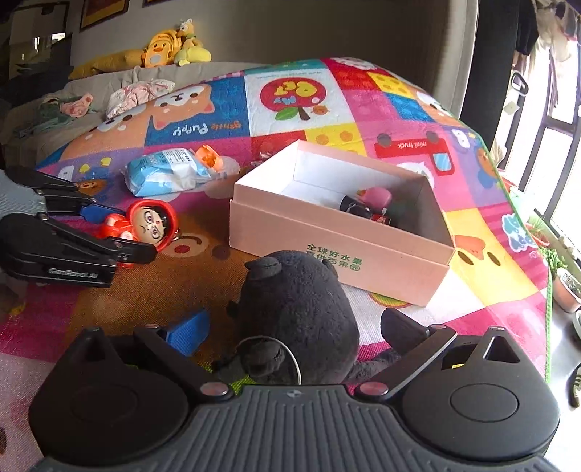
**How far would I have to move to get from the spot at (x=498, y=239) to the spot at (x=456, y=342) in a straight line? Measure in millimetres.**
436 mm or so.

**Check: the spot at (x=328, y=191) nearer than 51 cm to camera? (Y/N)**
Y

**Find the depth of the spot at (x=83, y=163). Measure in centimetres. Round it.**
Estimated at 36 cm.

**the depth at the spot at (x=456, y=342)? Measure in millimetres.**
The spot at (x=456, y=342) sits about 75 mm away.

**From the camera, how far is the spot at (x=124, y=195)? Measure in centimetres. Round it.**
32 cm from the camera.

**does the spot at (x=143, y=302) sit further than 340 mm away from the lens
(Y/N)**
N

